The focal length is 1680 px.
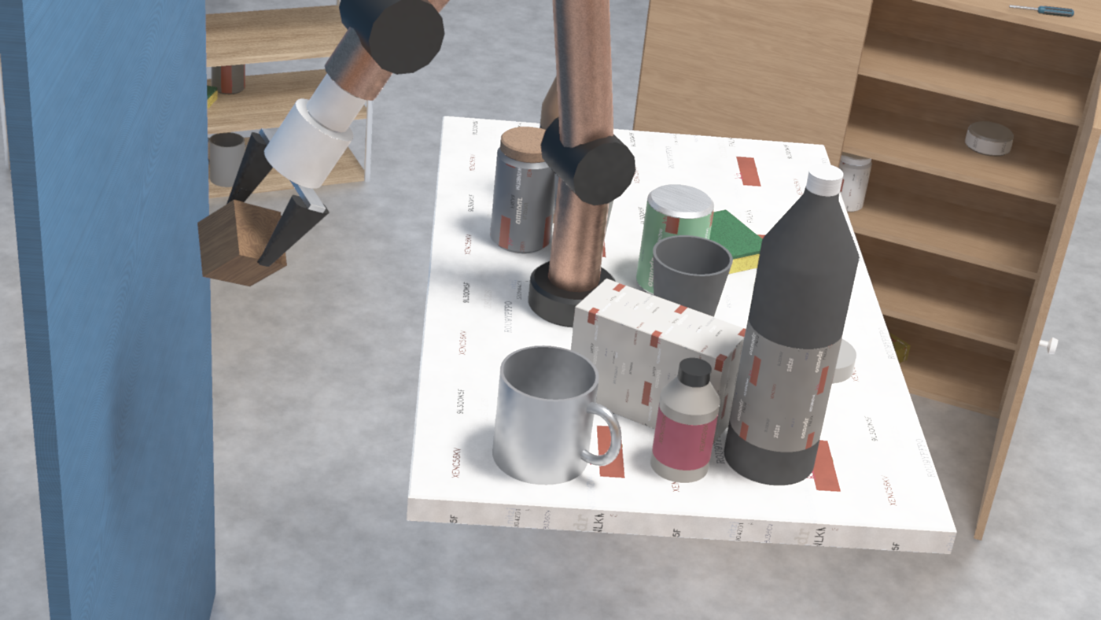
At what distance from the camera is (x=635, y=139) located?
2.191 m

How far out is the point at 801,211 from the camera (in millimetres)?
1465

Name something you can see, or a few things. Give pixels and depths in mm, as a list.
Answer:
- jar (522, 193): 1864 mm
- bottle (686, 424): 1539 mm

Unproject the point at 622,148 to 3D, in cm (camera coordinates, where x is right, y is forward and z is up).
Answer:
(7.3, 169.3, 16.3)

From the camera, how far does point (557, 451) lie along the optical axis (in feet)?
5.030

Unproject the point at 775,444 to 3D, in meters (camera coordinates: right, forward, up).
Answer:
(0.209, 1.559, -0.126)

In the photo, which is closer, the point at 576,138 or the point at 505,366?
the point at 505,366

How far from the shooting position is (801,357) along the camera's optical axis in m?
1.507

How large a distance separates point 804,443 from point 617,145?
35.8cm

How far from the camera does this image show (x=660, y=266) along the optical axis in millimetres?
1734

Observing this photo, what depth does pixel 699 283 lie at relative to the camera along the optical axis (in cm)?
172.4

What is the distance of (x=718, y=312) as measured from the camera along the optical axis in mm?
1841

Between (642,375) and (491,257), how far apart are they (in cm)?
34.0

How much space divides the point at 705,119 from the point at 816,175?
1745 millimetres

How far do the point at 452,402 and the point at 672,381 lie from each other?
23.3 centimetres

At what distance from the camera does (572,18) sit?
63.34 inches

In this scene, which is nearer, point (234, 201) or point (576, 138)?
point (234, 201)
